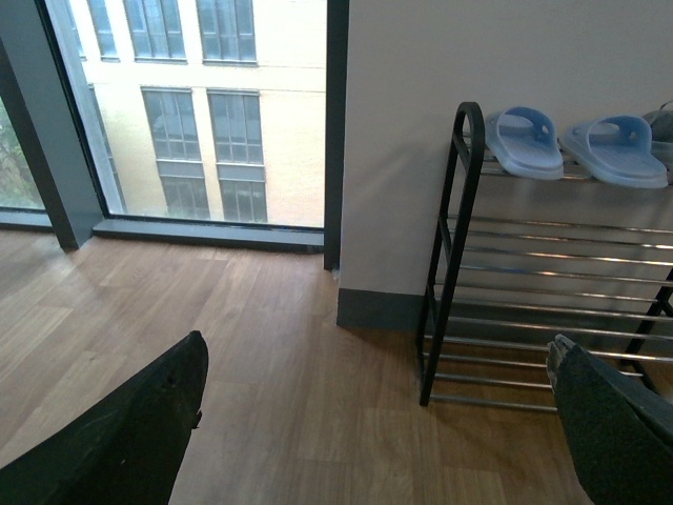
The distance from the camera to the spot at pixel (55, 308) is 101.7cm.
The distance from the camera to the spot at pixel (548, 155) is 55.0cm.
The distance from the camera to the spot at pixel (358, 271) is 86.0cm.
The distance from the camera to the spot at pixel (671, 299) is 76.9cm.
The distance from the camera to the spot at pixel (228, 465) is 69.1cm.
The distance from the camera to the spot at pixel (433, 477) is 67.2cm.
